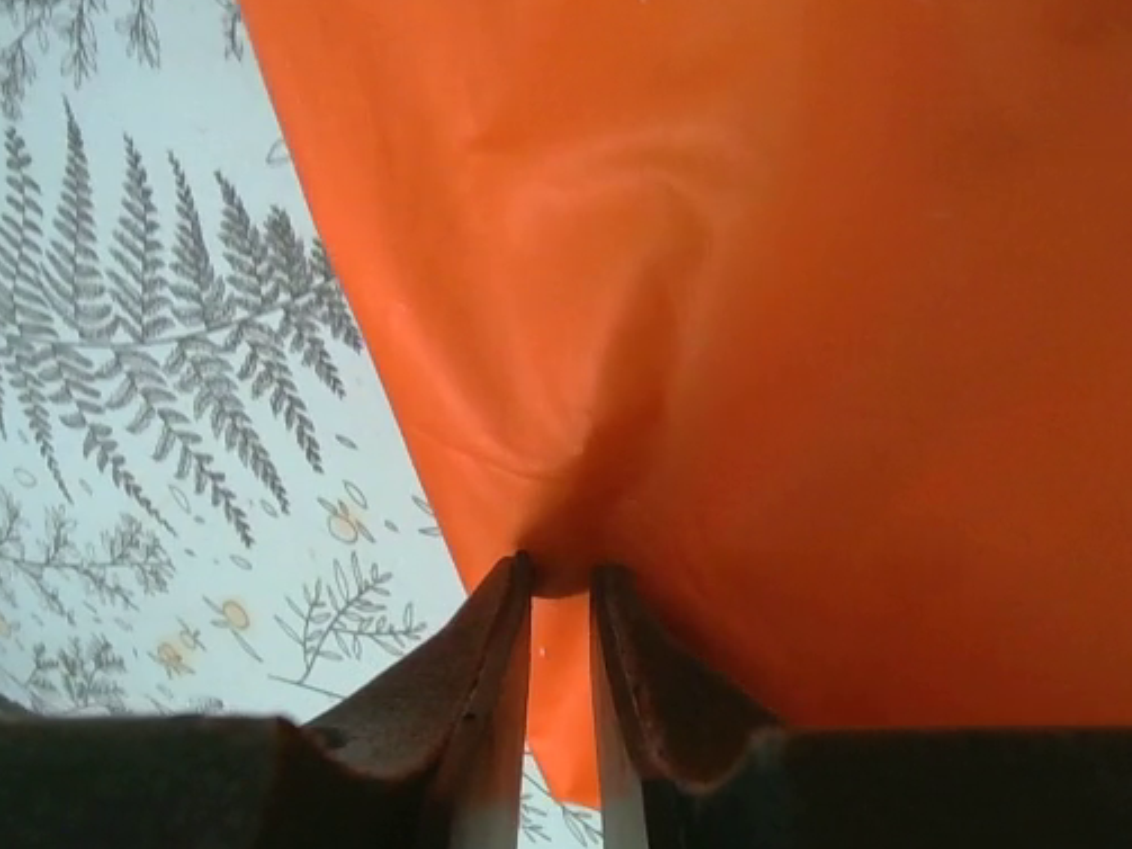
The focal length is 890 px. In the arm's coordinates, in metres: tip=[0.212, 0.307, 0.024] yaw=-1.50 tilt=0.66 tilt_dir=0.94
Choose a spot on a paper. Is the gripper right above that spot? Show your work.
Paper: at (858, 271)
Going straight down, the gripper lands at: (562, 580)
Error right in the picture: about 0.040 m
Error up in the picture: about 0.056 m
Picture right, in the arm's axes = (cos(yaw), sin(yaw)) = (cos(-1.50), sin(-1.50)) = (0.071, -0.997)
Picture up, in the arm's axes = (-sin(yaw), cos(yaw)) = (0.997, 0.071)
Move = error right * picture right + error up * picture up = 0.040 * (0.071, -0.997) + 0.056 * (0.997, 0.071) = (0.059, -0.036) m
Goal = tip + move = (0.212, 0.307) + (0.059, -0.036) = (0.271, 0.271) m
Length of the move = sqrt(0.059^2 + (-0.036)^2) = 0.069 m
Lined up (within 0.02 m)? 0.069 >= 0.02, so no
